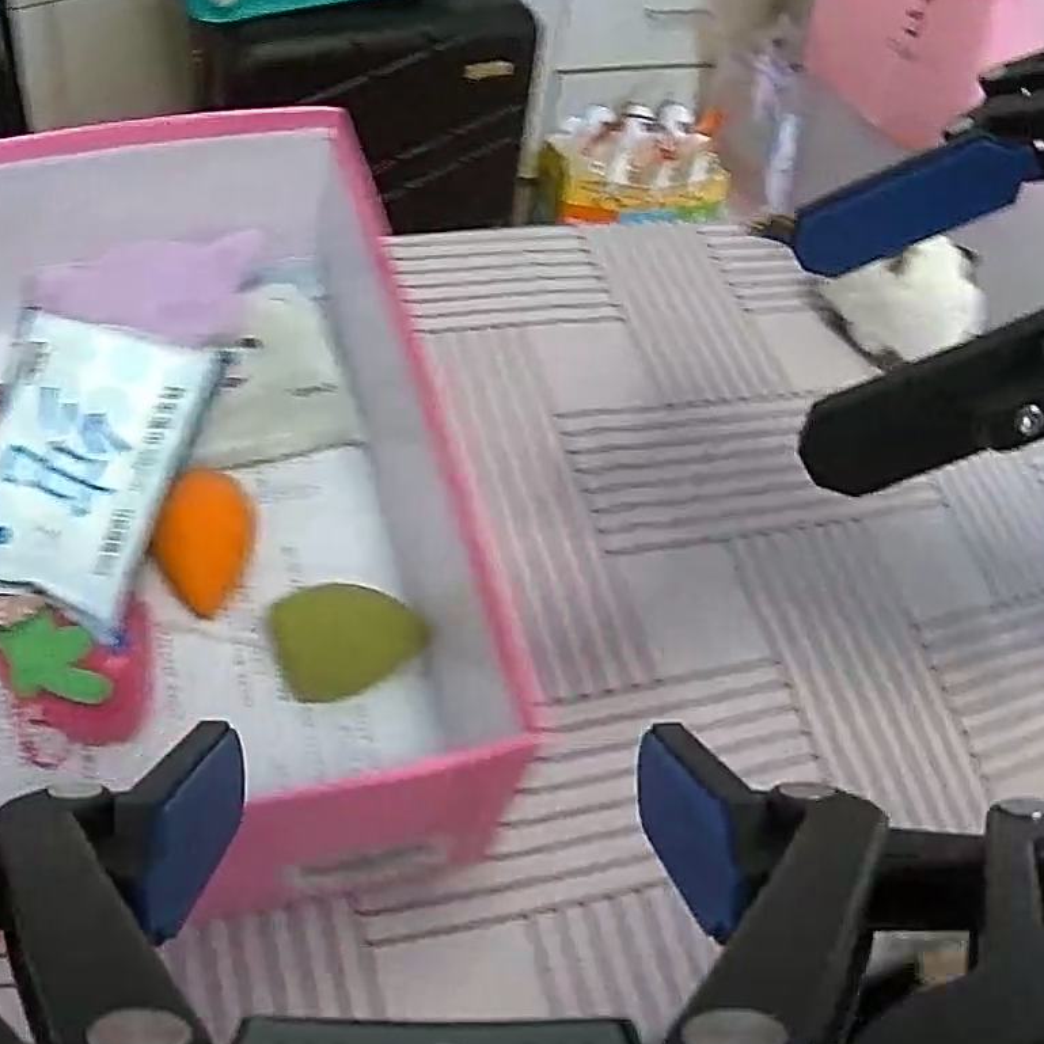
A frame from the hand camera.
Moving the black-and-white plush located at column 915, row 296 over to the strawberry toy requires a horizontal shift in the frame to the left.
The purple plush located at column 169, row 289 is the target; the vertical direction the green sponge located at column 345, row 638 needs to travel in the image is up.
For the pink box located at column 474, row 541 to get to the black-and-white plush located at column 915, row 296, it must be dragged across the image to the right.
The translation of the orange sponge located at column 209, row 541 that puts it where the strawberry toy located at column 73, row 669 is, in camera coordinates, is 0.04 meters to the left, 0.04 meters down and 0.04 meters back.
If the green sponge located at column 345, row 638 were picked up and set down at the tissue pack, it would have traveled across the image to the left.
